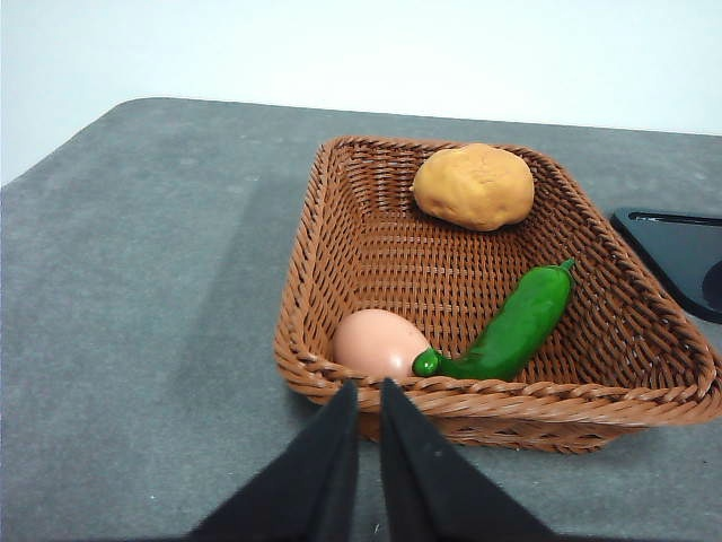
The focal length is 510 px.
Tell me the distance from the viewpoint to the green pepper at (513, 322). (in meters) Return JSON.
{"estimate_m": 0.281}
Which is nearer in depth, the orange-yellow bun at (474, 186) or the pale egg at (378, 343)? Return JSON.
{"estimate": "pale egg"}
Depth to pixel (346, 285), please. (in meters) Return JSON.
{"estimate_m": 0.327}
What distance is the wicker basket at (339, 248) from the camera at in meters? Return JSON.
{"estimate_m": 0.334}
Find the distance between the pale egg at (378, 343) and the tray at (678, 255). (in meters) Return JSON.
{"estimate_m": 0.319}
